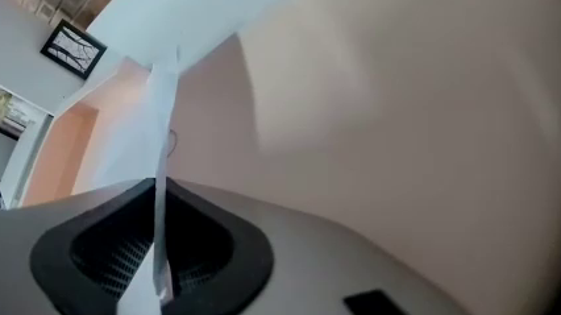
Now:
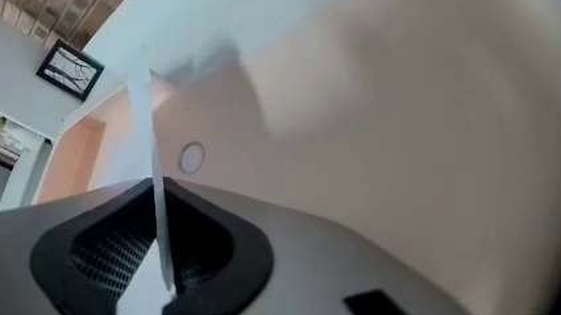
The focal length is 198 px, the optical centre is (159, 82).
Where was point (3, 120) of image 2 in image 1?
[8, 95]
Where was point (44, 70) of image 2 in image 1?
[47, 48]
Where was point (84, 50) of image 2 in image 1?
[88, 30]
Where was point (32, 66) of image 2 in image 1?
[36, 44]
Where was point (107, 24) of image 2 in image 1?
[110, 6]
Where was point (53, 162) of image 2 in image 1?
[49, 141]
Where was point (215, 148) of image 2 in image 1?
[186, 140]
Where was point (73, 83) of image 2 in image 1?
[75, 62]
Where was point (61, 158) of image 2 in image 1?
[56, 139]
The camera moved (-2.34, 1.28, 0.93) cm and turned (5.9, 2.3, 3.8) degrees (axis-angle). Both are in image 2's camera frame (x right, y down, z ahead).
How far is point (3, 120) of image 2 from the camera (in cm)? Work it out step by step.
In image 1: (8, 95)
Lens distortion: too large to triangulate
Estimated depth ≈ 85.7 cm
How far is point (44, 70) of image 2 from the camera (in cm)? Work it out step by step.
In image 1: (47, 48)
Lens distortion: too large to triangulate
Estimated depth ≈ 48.9 cm
